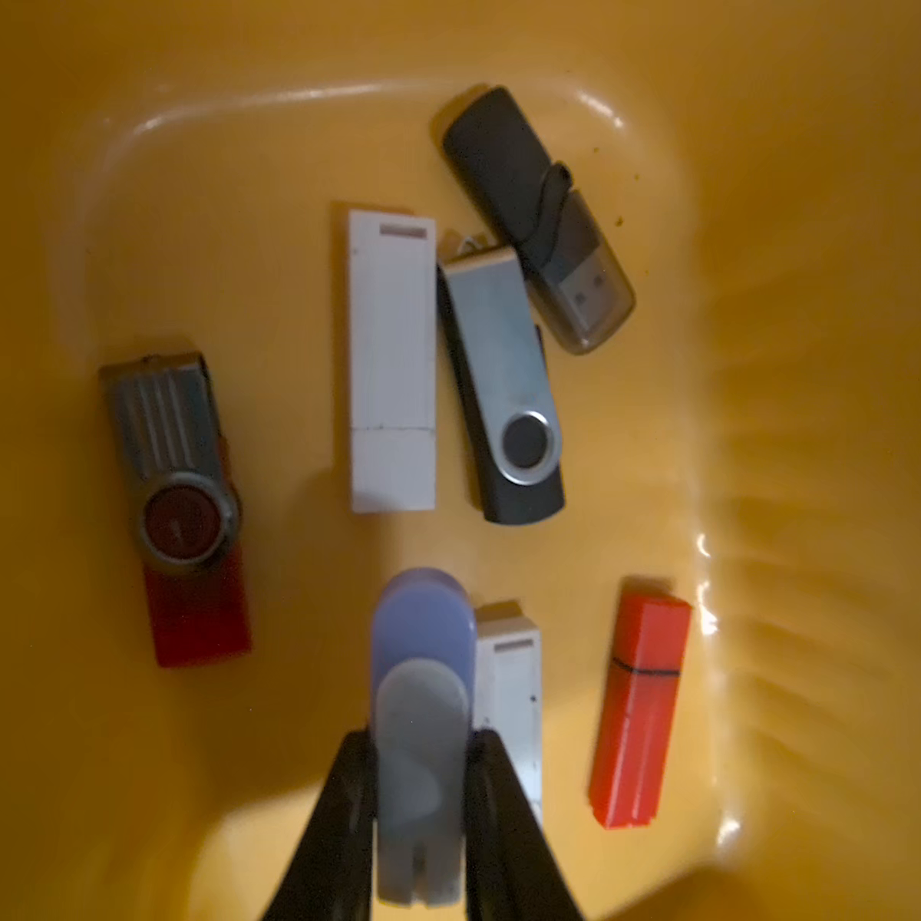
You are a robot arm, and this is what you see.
- Edge to edge, how wide is the red drive at (645,669)? Give it in meters.
= 0.017
- How long is the red drive at (645,669)? Give it in meters.
= 0.055
- From this vantage point, how far off is the red drive at (645,669)? Give it in meters.
= 0.127
